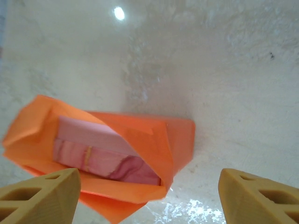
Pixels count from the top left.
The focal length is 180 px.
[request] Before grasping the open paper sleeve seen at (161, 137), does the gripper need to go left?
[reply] no
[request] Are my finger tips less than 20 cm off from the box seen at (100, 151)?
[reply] yes
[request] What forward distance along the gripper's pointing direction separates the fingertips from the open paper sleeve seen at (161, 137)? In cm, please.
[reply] 6.9
